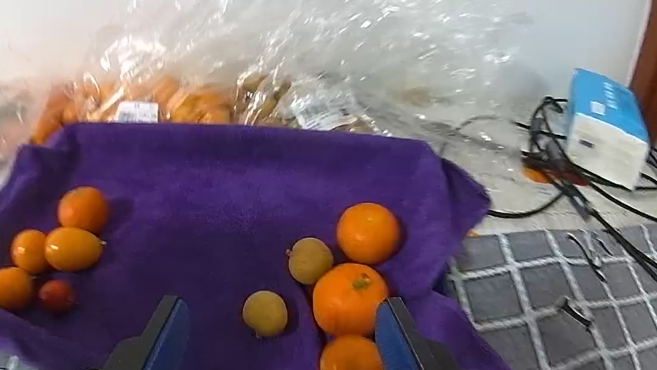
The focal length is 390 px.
Tell me if the small yellow-brown round fruit at x=265, y=312 would slide into a 5 centimetres opening without touching the sides. Return a boolean.
True

The small red fruit at x=54, y=295 or the purple towel, which one's closer?
The small red fruit

